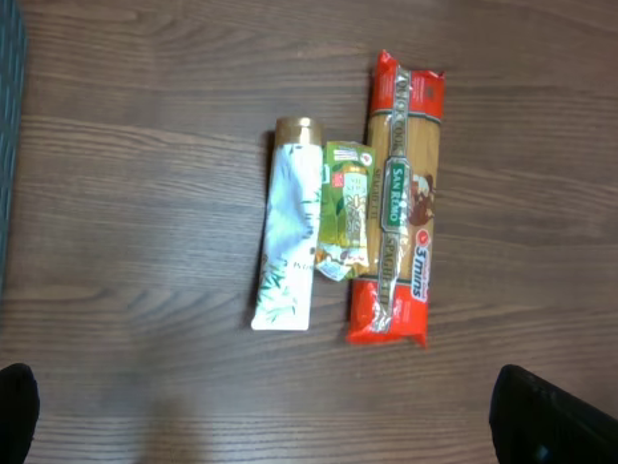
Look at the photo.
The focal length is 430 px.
* **Euclidean distance to the green packet @ column 342, row 262 from fingertips (metres):** 0.34
